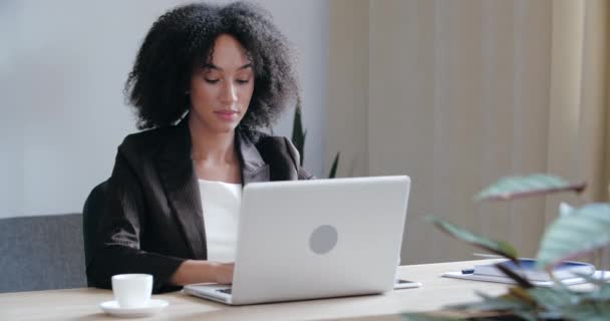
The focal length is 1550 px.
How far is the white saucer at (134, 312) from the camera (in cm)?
266.7
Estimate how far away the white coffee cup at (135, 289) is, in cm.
268.6
